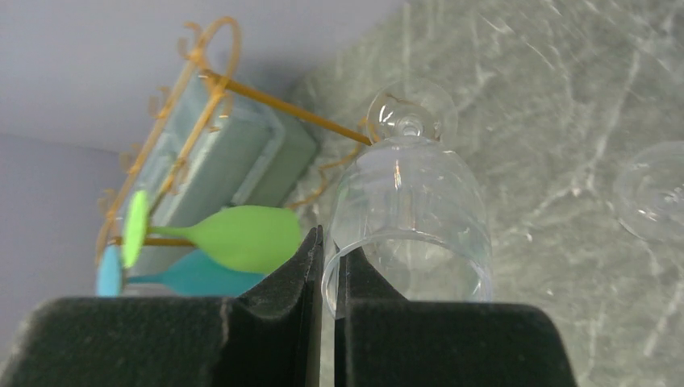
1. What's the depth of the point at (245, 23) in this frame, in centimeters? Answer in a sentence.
In this image, the depth of the point at (245, 23) is roughly 58.9 cm.
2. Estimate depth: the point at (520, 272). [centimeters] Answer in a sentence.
Along the camera's viewing axis, the point at (520, 272) is 43.3 cm out.
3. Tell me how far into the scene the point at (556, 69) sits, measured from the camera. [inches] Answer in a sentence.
Measured from the camera, the point at (556, 69) is 17.2 in away.
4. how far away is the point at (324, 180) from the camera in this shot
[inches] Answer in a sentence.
The point at (324, 180) is at a depth of 25.7 in.
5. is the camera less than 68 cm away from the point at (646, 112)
yep
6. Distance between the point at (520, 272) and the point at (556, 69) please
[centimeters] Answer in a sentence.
The actual distance between the point at (520, 272) and the point at (556, 69) is close to 25.8 cm.
